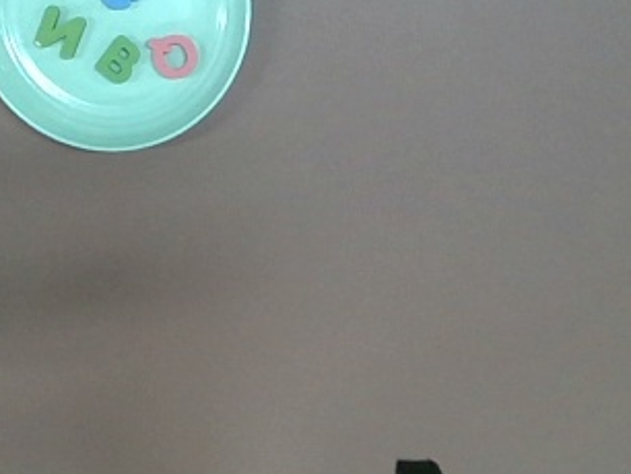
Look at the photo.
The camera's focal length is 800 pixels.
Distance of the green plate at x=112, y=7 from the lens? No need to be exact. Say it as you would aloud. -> five hundred fifty-four millimetres
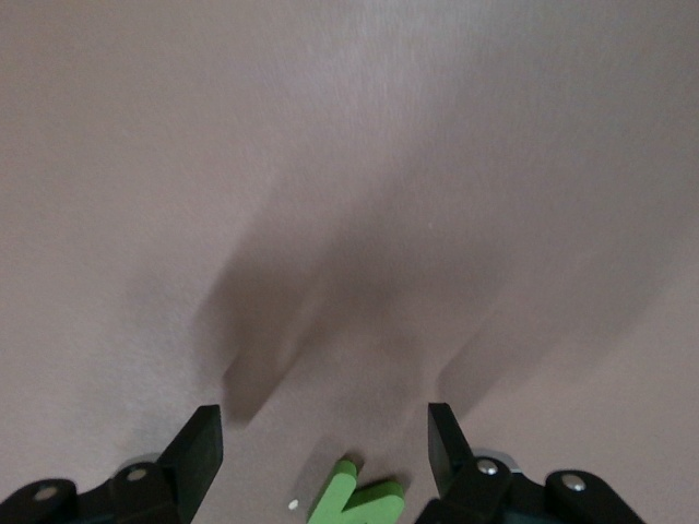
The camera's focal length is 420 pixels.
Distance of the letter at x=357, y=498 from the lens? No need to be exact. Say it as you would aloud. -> one hundred sixty-eight millimetres
